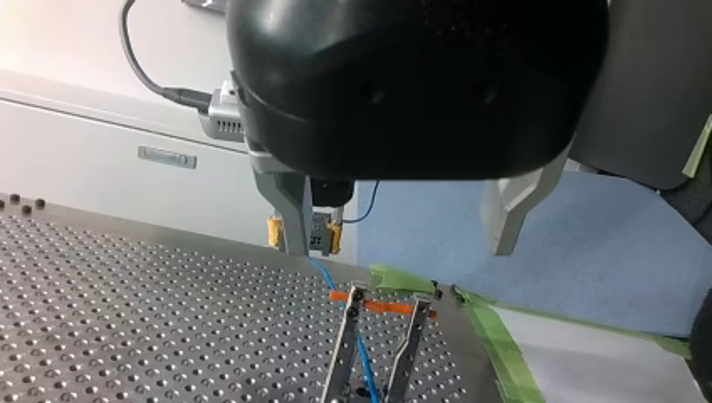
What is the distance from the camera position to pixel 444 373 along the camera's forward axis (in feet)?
1.53

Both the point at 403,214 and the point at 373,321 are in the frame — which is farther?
the point at 403,214

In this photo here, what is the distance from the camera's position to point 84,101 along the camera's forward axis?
106.8cm

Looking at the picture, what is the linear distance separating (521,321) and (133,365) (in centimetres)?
45.2

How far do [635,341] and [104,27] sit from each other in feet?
4.02

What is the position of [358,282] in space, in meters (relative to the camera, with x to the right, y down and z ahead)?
(-0.004, 0.080, 0.623)

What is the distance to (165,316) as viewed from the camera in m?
0.45

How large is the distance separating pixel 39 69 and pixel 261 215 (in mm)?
642

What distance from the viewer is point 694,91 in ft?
3.30

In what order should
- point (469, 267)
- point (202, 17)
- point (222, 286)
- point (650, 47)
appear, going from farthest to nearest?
point (202, 17) > point (650, 47) > point (469, 267) > point (222, 286)

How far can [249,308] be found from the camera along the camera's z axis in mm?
499

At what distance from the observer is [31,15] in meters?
1.16

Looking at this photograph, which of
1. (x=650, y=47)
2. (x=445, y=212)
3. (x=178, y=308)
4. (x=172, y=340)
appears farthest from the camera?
(x=650, y=47)

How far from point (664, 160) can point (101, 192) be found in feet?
3.86

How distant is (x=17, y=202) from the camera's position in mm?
609

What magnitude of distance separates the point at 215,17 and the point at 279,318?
914 millimetres

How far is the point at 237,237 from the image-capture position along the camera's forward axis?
3.654 ft

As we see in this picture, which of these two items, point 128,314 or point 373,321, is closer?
point 128,314

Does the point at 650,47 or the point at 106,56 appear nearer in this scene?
the point at 650,47

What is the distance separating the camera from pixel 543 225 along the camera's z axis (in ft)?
3.06

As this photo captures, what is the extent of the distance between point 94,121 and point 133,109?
93mm

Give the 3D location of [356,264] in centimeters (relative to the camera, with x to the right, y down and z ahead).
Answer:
(-0.8, 7.3, 78.5)

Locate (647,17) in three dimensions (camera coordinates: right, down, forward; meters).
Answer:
(0.590, -0.413, 1.056)
